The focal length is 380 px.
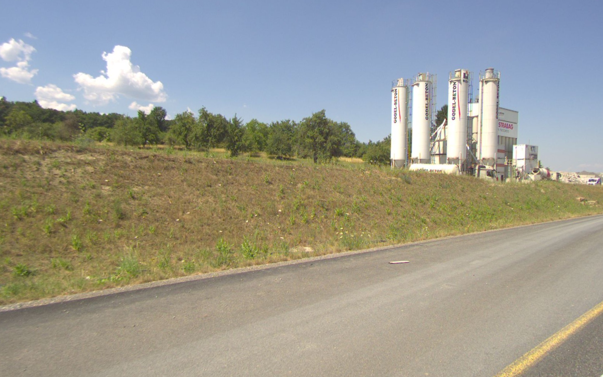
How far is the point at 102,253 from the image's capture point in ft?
28.2

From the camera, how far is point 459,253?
8890 millimetres

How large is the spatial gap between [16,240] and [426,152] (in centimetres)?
5946

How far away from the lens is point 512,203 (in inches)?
979

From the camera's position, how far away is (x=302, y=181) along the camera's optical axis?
15716mm

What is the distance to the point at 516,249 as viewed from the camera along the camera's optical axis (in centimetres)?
945

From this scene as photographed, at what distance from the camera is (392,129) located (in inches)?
2611

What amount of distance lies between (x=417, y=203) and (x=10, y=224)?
1548 centimetres

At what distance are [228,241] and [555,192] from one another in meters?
33.3

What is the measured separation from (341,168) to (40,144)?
41.0 feet

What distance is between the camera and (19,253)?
25.8 feet

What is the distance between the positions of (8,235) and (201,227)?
428cm

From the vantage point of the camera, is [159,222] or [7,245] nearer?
[7,245]

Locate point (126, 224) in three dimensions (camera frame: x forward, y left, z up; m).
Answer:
(9.56, 4.33, -0.87)

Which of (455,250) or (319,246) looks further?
(319,246)

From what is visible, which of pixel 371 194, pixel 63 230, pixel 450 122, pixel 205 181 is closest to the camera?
pixel 63 230

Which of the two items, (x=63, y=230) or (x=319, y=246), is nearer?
(x=63, y=230)

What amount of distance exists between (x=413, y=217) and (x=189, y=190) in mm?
9650

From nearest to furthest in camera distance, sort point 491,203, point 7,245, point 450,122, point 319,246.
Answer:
point 7,245
point 319,246
point 491,203
point 450,122

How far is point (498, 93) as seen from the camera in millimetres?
58283

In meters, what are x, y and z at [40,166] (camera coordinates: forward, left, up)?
(10.34, 6.99, 0.56)

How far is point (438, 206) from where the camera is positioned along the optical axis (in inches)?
753

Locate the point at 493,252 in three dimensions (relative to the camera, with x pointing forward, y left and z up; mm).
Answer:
(9107, -4583, -1463)
